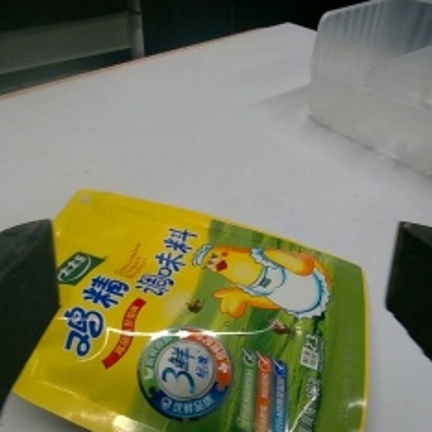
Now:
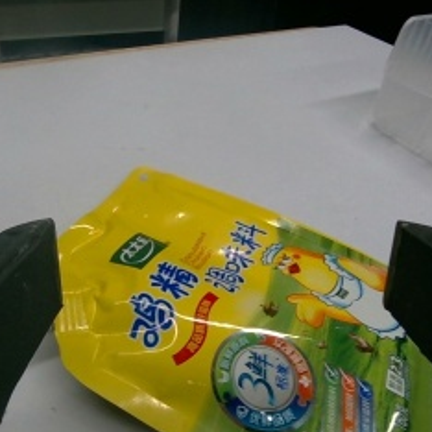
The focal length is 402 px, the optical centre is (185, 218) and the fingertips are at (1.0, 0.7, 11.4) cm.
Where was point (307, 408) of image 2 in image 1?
[225, 392]
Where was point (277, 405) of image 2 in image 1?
[198, 392]
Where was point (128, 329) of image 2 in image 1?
[63, 342]
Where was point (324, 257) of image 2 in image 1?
[250, 251]
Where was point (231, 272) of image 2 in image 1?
[163, 277]
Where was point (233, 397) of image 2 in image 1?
[158, 391]
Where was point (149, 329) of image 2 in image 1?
[81, 339]
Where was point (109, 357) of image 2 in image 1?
[46, 370]
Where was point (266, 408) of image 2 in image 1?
[188, 397]
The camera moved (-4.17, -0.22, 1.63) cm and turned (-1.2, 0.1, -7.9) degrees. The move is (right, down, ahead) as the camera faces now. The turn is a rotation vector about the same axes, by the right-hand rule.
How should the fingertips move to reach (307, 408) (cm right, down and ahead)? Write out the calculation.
Same point in image 1: (225, 392)
Lens distortion: small
Corrected for the turn = (225, 392) rotated by (1.2, -0.1, 7.9) degrees = (200, 386)
Parallax in x = 200 - 307 = -107 px
Pixels from centre = 200 - 185 = 15 px
Depth = (focal length · move right - pixels from centre · move ahead) / parallax = (402 · (-4.17) - 15 · 1.63) / (-107) = (-1676.34 - 24.45) / (-107) = -1700.79 / (-107) = 15.9 cm
Right of the camera = (x - centre x) · depth / focal length = (307 - 185) · 15.9 / 402 = 4.8 cm
Down from the camera = (y - centre y) · depth / focal length = (408 - 218) · 15.9 / 402 = 7.5 cm
From the fingertips = (right, down, depth) - fingertips = (4.8, 7.5, 15.9) - (1.0, 0.7, 11.4) = (3.8, 6.8, 4.5) cm
Between the fingers? no
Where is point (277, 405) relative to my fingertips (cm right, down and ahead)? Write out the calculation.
Same point in image 1: (198, 392)
Lens distortion: small
Corrected for the turn = (198, 392) rotated by (1.2, -0.1, 7.9) degrees = (174, 382)
Parallax in x = 174 - 277 = -103 px
Pixels from centre = 174 - 185 = -11 px
Depth = (focal length · move right - pixels from centre · move ahead) / parallax = (402 · (-4.17) - (-11) · 1.63) / (-103) = (-1676.34 - (-17.93)) / (-103) = -1658.41 / (-103) = 16.1 cm
Right of the camera = (x - centre x) · depth / focal length = (277 - 185) · 16.1 / 402 = 3.7 cm
Down from the camera = (y - centre y) · depth / focal length = (405 - 218) · 16.1 / 402 = 7.5 cm
From the fingertips = (right, down, depth) - fingertips = (3.7, 7.5, 16.1) - (1.0, 0.7, 11.4) = (2.7, 6.8, 4.7) cm
Between the fingers? no
